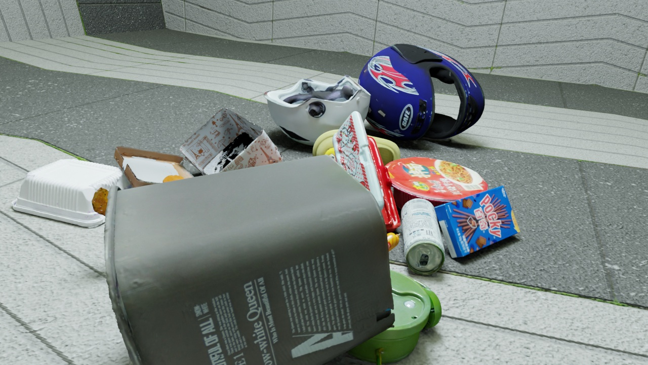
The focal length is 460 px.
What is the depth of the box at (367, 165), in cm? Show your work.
Edges: (341, 126), (398, 227)
Actual span ≈ 19.7 cm
Span in pixels = √((398 - 341)² + (227 - 126)²) = 116 px
Depth = focal length × actual span / span in pixels = 460 × 19.7 / 116 = 78.1 cm
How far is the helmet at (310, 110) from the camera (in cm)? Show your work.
Edges: (276, 124), (367, 91)
Actual span ≈ 24.3 cm
Span in pixels = √((367 - 276)² + (124 - 91)²) = 97 px
Depth = focal length × actual span / span in pixels = 460 × 24.3 / 97 = 115.2 cm
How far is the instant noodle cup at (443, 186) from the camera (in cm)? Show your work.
Edges: (393, 194), (487, 184)
Actual span ≈ 17.9 cm
Span in pixels = √((487 - 393)² + (194 - 184)²) = 95 px
Depth = focal length × actual span / span in pixels = 460 × 17.9 / 95 = 86.7 cm
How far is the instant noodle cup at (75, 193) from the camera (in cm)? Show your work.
Edges: (14, 200), (104, 222)
Actual span ≈ 15.8 cm
Span in pixels = √((104 - 14)² + (222 - 200)²) = 93 px
Depth = focal length × actual span / span in pixels = 460 × 15.8 / 93 = 78.2 cm
